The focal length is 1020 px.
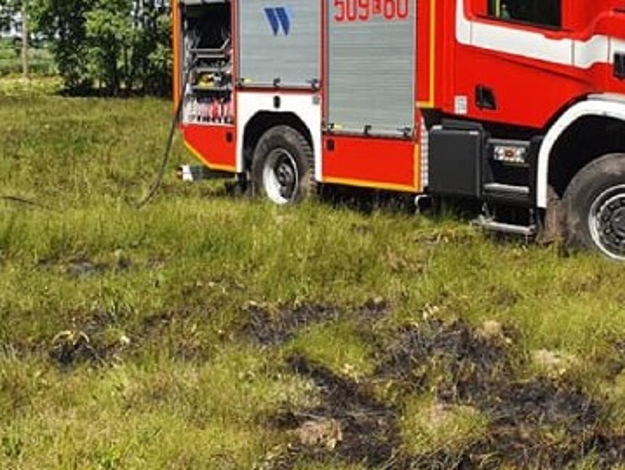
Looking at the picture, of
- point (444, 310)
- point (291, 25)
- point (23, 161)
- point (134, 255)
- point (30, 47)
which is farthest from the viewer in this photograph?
point (30, 47)

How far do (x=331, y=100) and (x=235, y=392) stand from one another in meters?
5.89

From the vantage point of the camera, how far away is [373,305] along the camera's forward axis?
284 inches

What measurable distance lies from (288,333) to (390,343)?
706 mm

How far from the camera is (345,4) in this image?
10.3 m

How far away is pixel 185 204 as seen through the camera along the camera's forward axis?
10859 millimetres

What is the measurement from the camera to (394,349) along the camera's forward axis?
242 inches

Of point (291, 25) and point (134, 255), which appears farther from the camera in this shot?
point (291, 25)

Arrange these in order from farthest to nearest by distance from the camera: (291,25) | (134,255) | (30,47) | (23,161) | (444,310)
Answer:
1. (30,47)
2. (23,161)
3. (291,25)
4. (134,255)
5. (444,310)

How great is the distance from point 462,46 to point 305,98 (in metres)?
2.44

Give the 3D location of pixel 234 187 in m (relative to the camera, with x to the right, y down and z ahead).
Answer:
(-0.98, -0.63, 13.40)

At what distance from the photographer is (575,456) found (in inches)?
176

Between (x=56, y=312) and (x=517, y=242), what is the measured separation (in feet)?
13.2

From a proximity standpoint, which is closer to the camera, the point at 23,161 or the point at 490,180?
the point at 490,180

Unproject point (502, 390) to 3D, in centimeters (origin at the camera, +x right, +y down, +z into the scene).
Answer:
(101, 83, 542)

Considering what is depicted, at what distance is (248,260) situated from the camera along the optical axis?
8.42 meters

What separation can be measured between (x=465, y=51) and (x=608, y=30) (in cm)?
158

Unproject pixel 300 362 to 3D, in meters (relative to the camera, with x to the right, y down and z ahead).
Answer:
(-0.06, 0.71, 5.88)

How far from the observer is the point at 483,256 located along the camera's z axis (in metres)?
8.30

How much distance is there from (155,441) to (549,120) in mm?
5055

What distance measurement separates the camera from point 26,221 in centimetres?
945

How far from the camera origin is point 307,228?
9184mm
